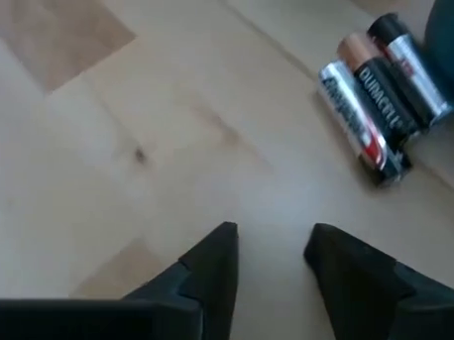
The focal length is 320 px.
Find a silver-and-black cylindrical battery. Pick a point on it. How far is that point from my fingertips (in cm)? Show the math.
Where the fingertips would meet: at (277, 237), depth ≈ 10.9 cm
Silver-and-black cylindrical battery: at (431, 97), depth ≈ 10.7 cm
Forward = object depth - fingertip depth = 10.7 - 10.9 = -0.2 cm
Right of the fingertips ≈ 5.1 cm
Down from the fingertips ≈ -4.7 cm
Total distance = √(forward² + right² + down²) = √((-0.2)² + 5.1² + (-4.7)²) = 6.9 cm
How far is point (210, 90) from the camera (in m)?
0.122
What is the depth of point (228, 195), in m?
0.111
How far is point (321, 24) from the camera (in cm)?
13.3
